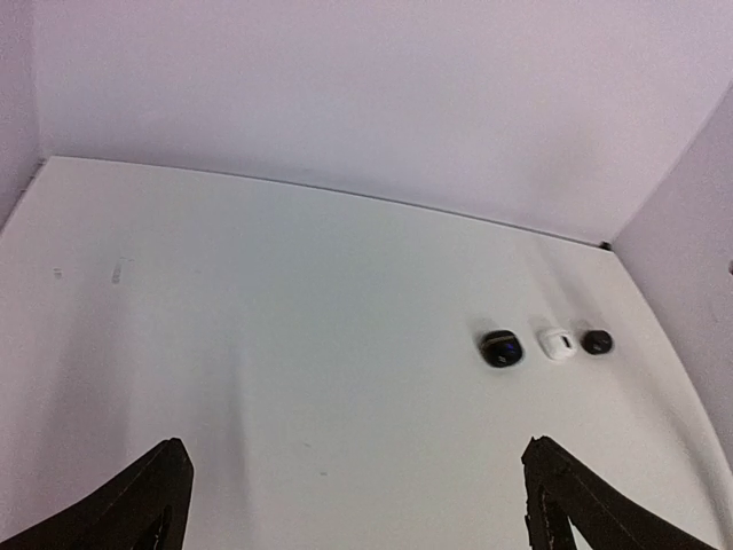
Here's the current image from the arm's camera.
Camera-wise, the surface at [96, 234] or the surface at [526, 526], which is closer? Use a full sentence. Answer: Of the surface at [96, 234] and the surface at [526, 526], the shallower in depth is the surface at [526, 526].
what is distance of the surface at [71, 372] to the camera
Use a full sentence. Answer: The photo places the surface at [71, 372] at a depth of 25.2 cm.
Distance of the surface at [575, 323] from the lens? Use a full sentence. Answer: Relative to the camera, the surface at [575, 323] sits at a depth of 53.6 cm.
Between the surface at [632, 308] and the surface at [26, 246], which is nearer the lens? Use a full sentence. Answer: Between the surface at [26, 246] and the surface at [632, 308], the one that comes first in depth is the surface at [26, 246].
